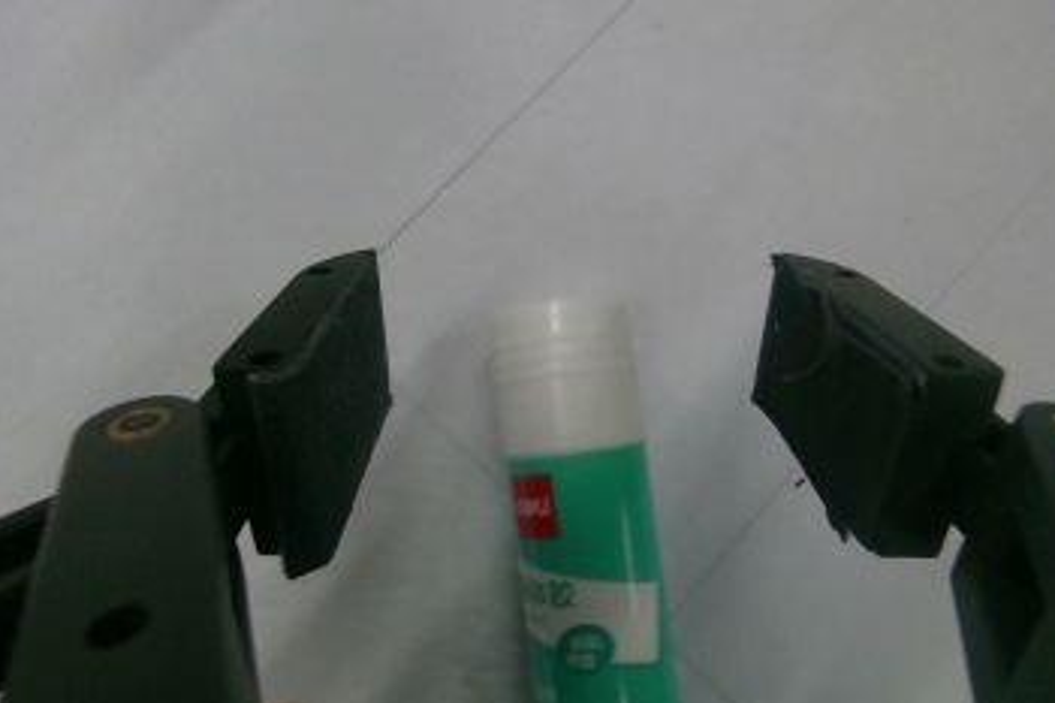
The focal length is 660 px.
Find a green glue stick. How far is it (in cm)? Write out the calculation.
Position in the image: (595, 607)
Opposite edges: (517, 525), (652, 507)
Size in pixels = sqrt((652 - 517)**2 + (525 - 507)**2) = 136 px
True size ~ 2.3 cm
Distance = focal length * true size / size in pixels = 660 * 2.3 / 136 = 11.2 cm
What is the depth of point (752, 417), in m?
0.135
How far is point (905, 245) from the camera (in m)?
0.139
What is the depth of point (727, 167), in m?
0.140
